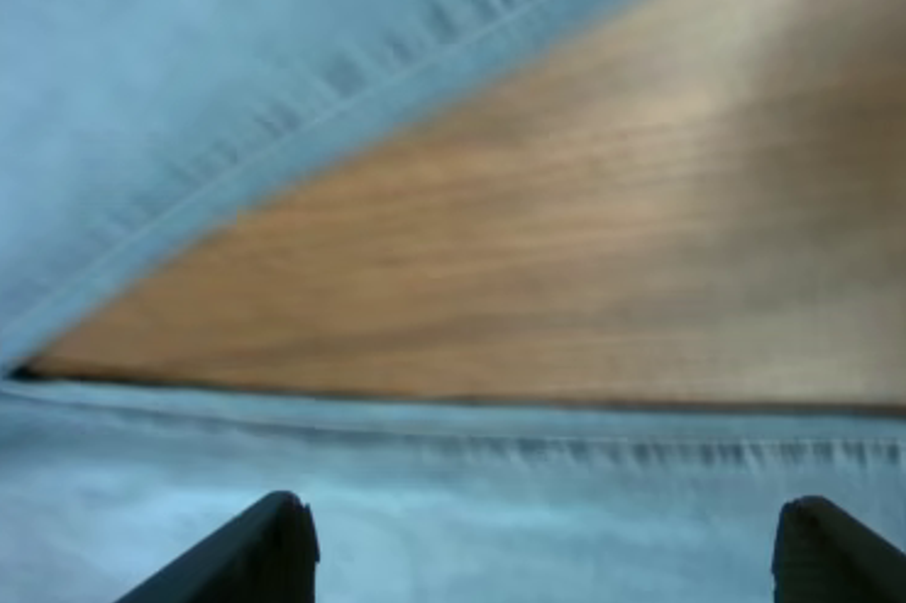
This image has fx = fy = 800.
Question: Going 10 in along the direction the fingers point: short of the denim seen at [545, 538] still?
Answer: no

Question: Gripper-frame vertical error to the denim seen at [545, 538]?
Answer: down by 8.4 in

